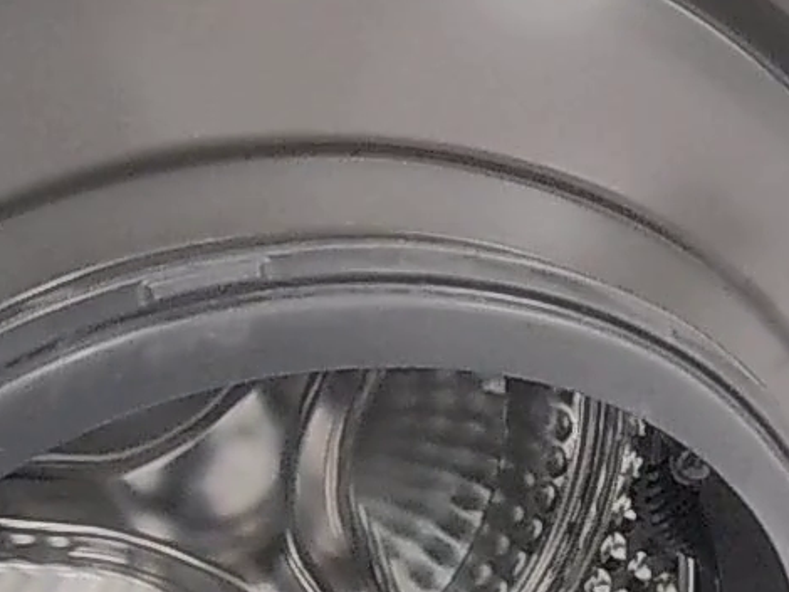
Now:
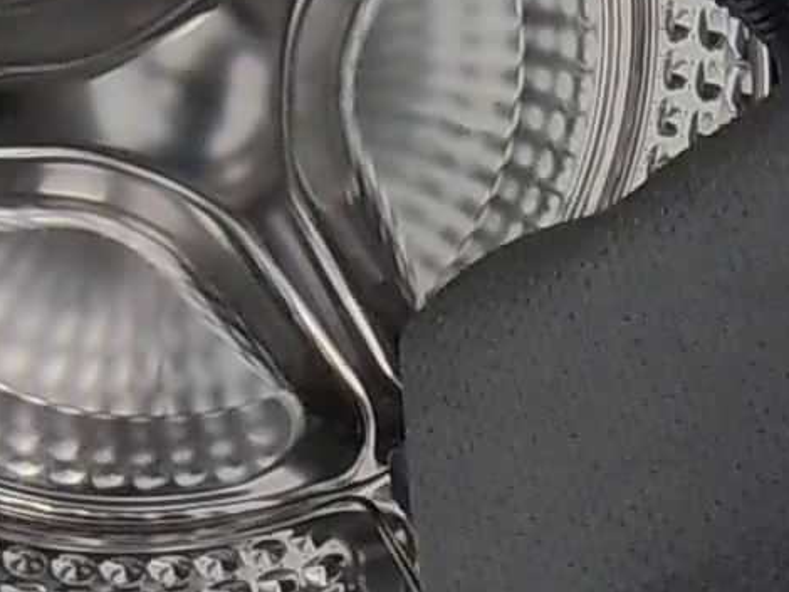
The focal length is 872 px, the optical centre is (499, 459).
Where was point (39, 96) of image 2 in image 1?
[77, 466]
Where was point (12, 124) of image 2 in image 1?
[53, 489]
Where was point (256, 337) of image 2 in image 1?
out of view
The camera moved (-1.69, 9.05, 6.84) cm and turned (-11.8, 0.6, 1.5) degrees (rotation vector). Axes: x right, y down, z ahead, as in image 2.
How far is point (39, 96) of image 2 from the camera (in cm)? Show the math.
In image 1: (77, 466)
Lens distortion: too large to triangulate
Estimated depth ≈ 36.1 cm
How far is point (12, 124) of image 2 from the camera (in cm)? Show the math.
In image 1: (53, 489)
Lens distortion: too large to triangulate
Estimated depth ≈ 36.1 cm
